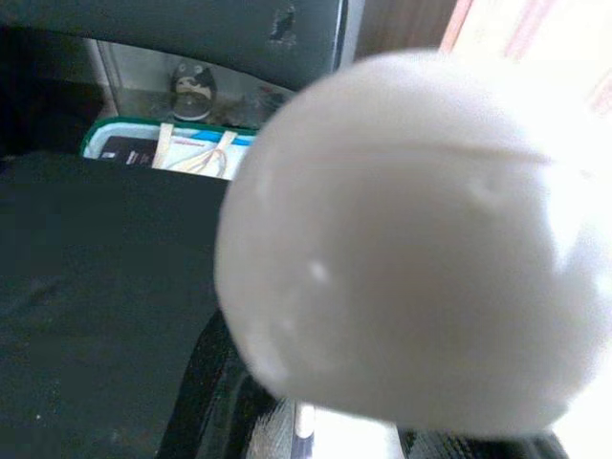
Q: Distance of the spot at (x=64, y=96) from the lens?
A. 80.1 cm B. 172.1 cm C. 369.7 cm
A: A
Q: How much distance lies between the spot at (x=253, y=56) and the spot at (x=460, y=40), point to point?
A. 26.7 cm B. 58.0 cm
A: A
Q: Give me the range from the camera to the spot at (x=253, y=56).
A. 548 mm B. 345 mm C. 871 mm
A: B
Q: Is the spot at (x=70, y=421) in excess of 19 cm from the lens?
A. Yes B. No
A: A
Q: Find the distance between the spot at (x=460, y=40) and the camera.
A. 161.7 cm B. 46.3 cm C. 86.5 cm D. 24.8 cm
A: B
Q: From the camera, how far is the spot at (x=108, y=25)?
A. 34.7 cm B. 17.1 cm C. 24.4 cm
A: A
